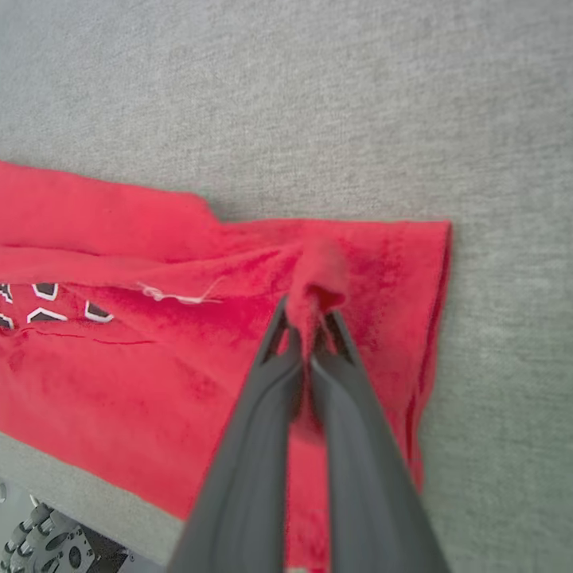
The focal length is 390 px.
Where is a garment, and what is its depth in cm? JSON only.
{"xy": [111, 343], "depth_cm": 18.0}
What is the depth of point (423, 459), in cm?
11.7
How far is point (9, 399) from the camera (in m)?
0.211
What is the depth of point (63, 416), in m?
0.186
